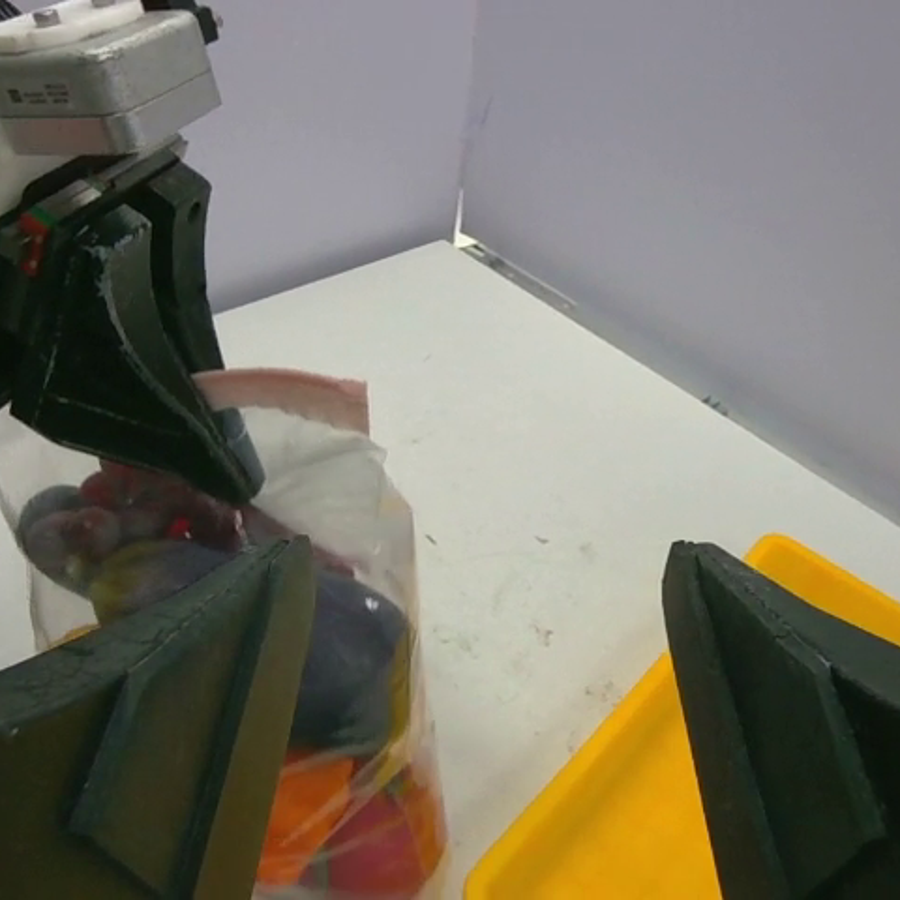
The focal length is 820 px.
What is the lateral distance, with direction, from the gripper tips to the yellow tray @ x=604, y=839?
Right: 0.066m.

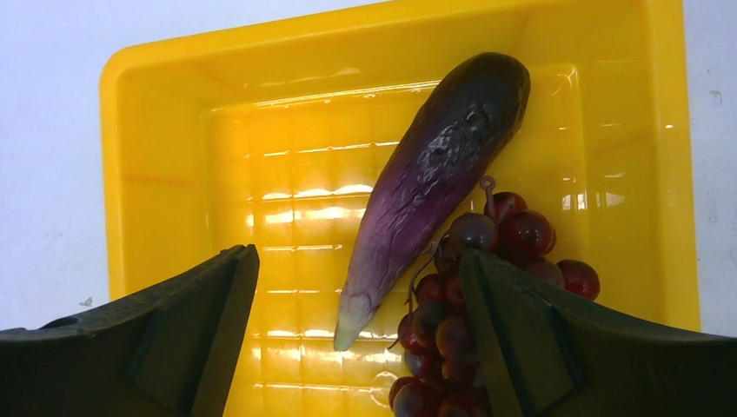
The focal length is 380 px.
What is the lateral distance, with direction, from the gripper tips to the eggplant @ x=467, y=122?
Right: 0.047m.

